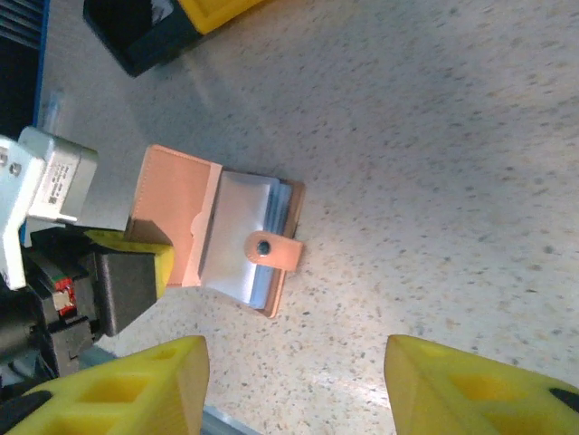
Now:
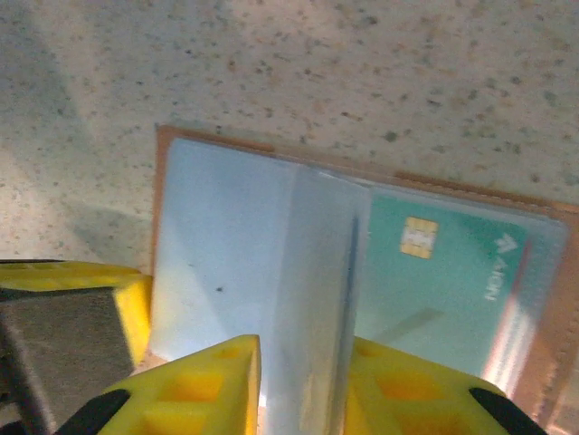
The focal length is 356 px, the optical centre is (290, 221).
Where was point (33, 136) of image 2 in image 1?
[126, 202]
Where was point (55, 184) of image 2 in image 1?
hidden
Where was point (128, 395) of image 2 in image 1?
on the gripper
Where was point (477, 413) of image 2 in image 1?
on the gripper
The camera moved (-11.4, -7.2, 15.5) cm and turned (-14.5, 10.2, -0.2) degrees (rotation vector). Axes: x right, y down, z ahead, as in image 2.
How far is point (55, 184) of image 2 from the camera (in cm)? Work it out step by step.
Match in image 1: hidden, so can't triangulate
Depth by eye ≈ 20.0 cm
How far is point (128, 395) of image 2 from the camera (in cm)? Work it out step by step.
Match in image 1: it moves with the camera, so can't triangulate
Depth by eye ≈ 6.2 cm
